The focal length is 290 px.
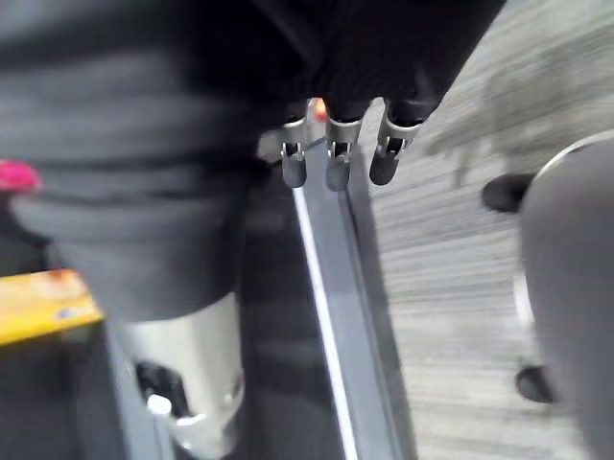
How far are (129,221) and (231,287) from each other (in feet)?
0.117

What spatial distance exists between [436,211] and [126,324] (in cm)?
63.2

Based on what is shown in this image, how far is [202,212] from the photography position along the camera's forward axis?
6.7 cm

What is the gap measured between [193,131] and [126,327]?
0.061m

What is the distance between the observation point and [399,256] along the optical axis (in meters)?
0.659

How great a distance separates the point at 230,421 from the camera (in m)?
0.131

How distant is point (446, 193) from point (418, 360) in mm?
371

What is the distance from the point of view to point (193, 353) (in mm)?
90

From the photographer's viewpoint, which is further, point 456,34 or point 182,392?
point 182,392

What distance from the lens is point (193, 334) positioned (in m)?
0.087

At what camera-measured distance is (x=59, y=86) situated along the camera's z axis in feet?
0.149

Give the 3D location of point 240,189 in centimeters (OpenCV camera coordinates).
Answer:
(-1.4, -1.3, 7.0)

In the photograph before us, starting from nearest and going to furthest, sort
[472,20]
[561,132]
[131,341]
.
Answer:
1. [472,20]
2. [131,341]
3. [561,132]

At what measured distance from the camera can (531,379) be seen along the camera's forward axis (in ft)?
1.731

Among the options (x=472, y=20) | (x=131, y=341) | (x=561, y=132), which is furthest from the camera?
(x=561, y=132)

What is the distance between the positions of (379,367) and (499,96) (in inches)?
21.82

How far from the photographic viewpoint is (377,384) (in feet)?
1.821

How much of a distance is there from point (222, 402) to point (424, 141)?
63.7cm

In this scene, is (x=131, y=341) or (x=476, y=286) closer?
(x=131, y=341)

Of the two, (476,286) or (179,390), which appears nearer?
(179,390)

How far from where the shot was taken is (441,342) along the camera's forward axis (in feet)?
2.034

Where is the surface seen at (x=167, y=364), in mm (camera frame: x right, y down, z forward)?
(-41, 38, 90)

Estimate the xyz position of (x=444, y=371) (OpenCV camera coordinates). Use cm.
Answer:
(31.1, 28.0, 62.0)
